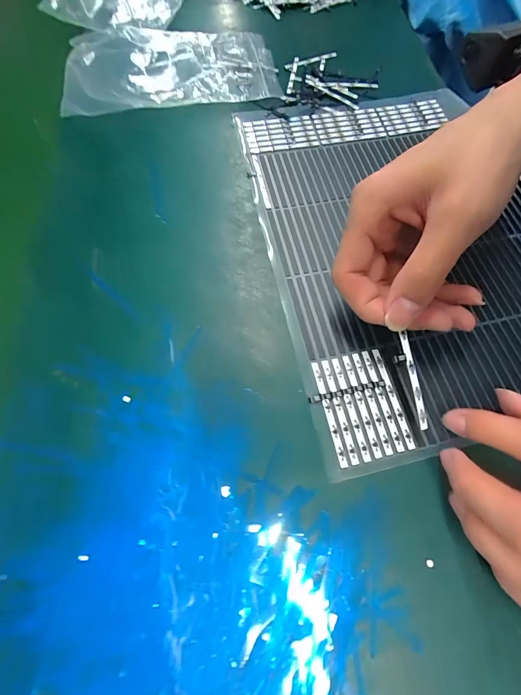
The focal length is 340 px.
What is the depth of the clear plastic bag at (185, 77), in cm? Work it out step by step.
Opposite edges: (64, 76), (272, 57)
Actual size: about 19.9 cm
Size in pixels = sqrt((272 - 64)^2 + (76 - 57)^2) = 209 px
Depth = focal length * actual size / size in pixels = 340 * 19.9 / 209 = 32.4 cm
